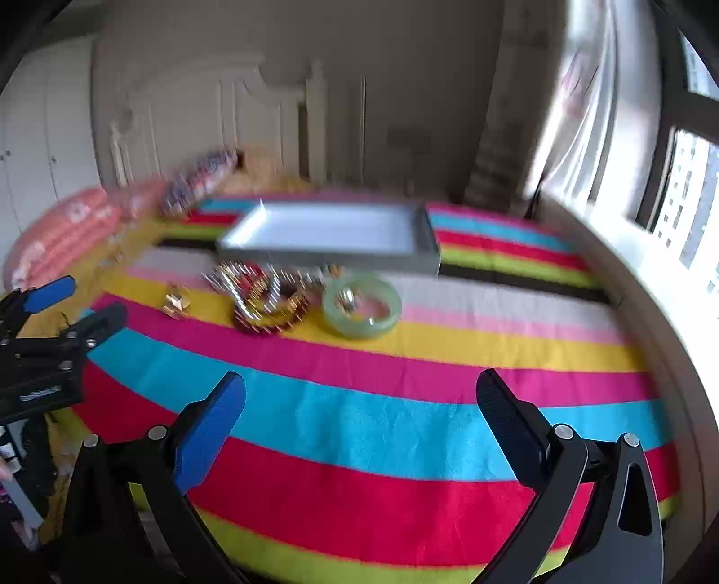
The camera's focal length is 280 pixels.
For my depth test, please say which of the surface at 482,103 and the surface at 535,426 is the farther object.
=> surface at 482,103
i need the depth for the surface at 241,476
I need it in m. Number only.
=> 0.151
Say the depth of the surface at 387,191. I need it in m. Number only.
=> 1.027
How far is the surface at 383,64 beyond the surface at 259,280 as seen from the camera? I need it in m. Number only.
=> 0.518
